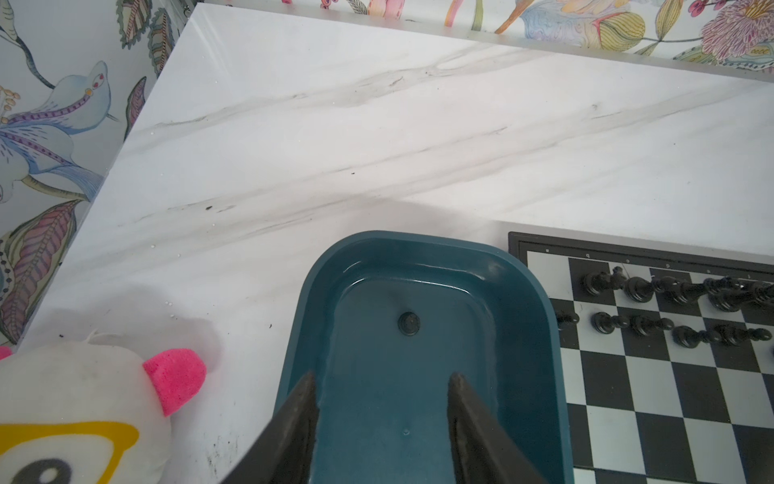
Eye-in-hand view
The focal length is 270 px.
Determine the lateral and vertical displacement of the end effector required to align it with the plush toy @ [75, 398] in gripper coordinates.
16.7 centimeters to the left, 5.3 centimeters down.
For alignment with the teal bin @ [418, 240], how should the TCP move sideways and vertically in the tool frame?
2.6 centimeters to the right, 0.1 centimeters up.
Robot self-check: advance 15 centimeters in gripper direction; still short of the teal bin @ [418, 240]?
No.
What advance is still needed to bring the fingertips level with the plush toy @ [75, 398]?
Approximately 3.6 centimeters.
